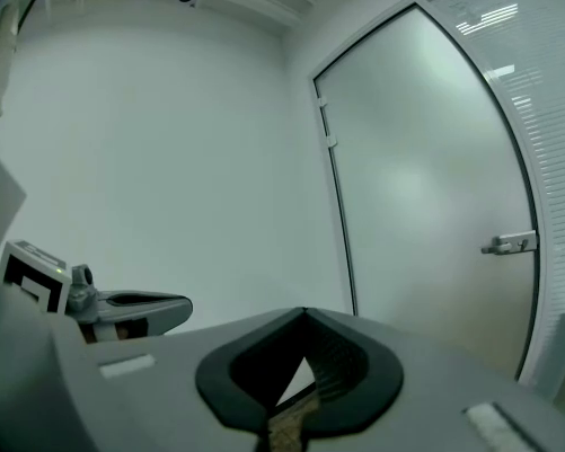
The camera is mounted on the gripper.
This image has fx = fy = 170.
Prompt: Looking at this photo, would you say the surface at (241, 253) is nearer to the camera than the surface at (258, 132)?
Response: Yep.

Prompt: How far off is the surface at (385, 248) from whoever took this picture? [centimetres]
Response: About 71.3 cm.

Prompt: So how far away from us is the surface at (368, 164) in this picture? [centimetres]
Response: 77.0 cm.

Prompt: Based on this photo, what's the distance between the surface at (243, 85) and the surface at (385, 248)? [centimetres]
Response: Approximately 143.5 cm.

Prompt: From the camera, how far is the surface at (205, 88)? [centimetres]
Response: I'd estimate 90.3 cm.

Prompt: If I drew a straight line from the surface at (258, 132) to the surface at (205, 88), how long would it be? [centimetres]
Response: Around 47.3 cm.

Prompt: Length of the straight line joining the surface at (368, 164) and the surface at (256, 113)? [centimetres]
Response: Roughly 83.3 cm in a straight line.

